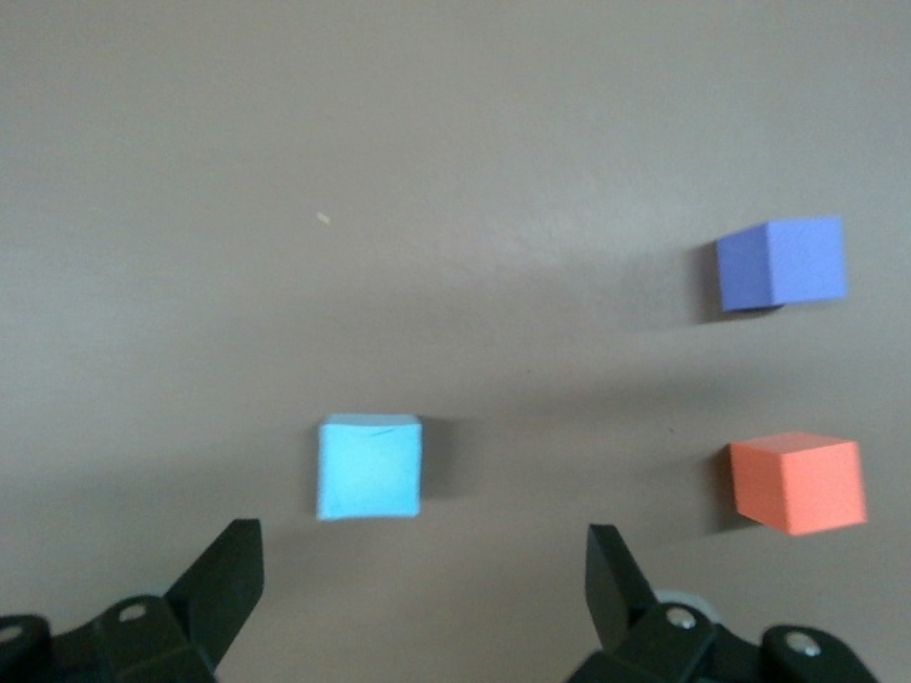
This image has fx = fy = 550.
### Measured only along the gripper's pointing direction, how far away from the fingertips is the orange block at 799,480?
Around 18.8 centimeters.

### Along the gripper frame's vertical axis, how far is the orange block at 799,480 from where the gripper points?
Down: 4.0 centimeters.

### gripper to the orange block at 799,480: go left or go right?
Right.

